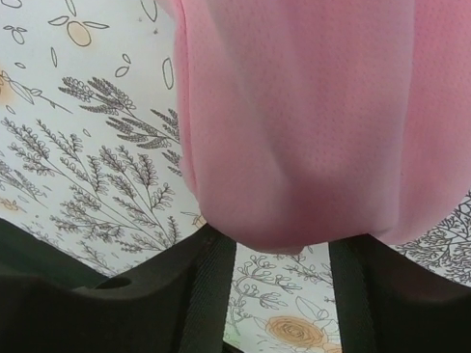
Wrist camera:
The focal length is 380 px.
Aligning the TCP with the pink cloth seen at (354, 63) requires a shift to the right.
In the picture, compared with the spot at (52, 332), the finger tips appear higher.
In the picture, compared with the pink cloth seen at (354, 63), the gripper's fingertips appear lower.
